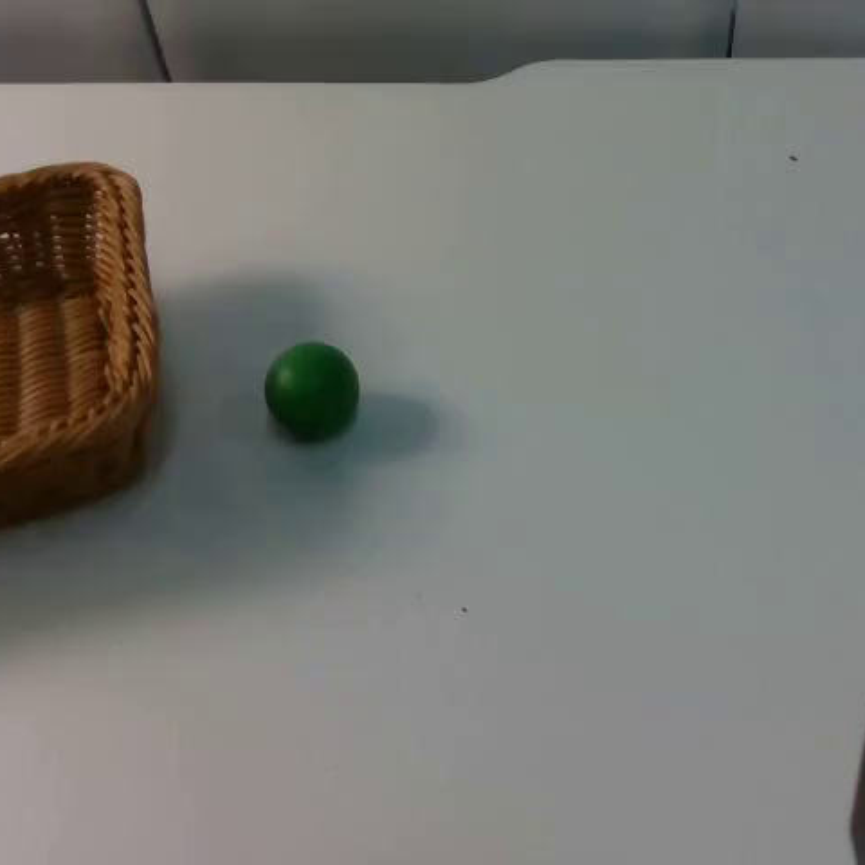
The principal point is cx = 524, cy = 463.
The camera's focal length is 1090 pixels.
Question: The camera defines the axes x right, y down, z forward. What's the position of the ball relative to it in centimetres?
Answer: (-9.7, -3.9, 50.6)

